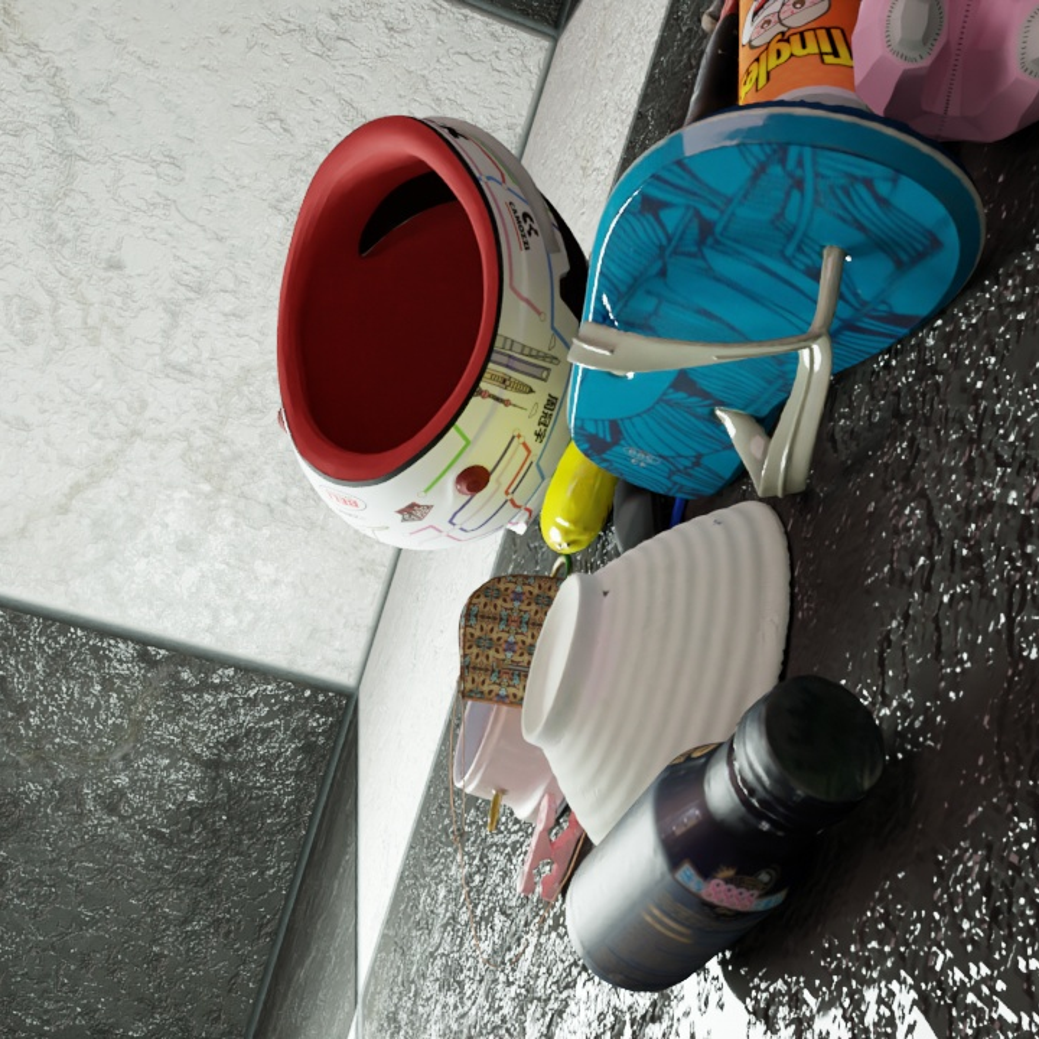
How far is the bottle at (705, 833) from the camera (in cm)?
42.7
